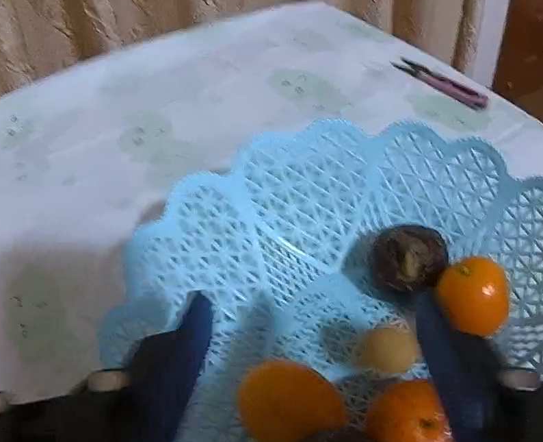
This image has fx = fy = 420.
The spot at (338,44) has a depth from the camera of 0.40 metres.
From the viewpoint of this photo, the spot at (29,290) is 0.23 metres away.
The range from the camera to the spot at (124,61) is 0.39 metres.
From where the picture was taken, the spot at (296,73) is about 0.36 metres away.
